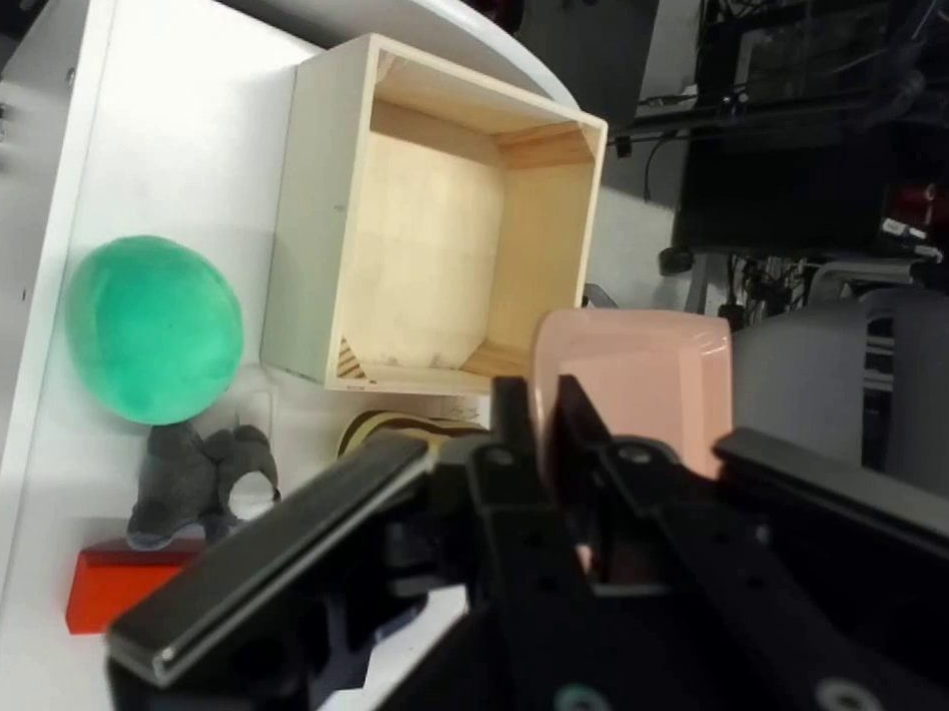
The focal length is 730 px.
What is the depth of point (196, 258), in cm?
25.8
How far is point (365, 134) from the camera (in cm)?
27.0
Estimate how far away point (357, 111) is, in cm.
27.1
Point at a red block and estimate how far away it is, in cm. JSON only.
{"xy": [120, 585], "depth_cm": 29.4}
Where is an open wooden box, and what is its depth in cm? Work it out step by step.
Pixel: (431, 232)
Edges: (278, 201), (588, 248)
Size in pixels = √((588 - 278)² + (248 - 201)²) = 314 px
Physical size ≈ 14.6 cm
Distance = focal length · physical size / size in pixels = 730 · 14.6 / 314 = 33.9 cm
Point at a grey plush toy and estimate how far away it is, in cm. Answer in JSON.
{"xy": [199, 482], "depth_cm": 29.1}
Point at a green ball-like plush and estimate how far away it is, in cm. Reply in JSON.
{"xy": [156, 328], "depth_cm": 24.3}
